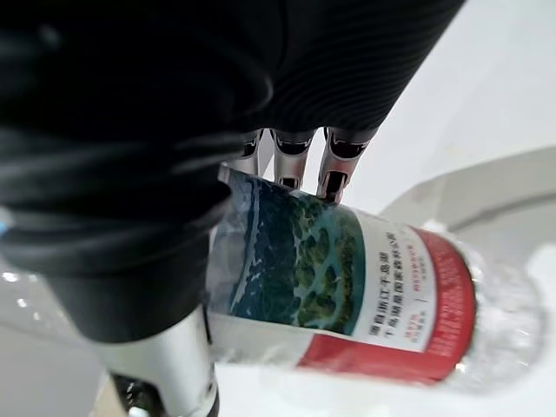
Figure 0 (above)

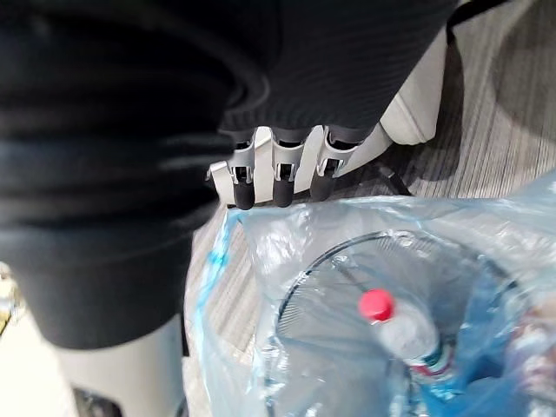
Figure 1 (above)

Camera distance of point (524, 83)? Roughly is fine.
498 millimeters
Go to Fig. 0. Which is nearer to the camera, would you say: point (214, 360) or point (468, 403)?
point (214, 360)
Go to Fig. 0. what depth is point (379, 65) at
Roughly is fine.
54 millimeters
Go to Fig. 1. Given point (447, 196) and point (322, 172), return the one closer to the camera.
point (322, 172)
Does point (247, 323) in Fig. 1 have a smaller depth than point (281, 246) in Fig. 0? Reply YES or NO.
NO
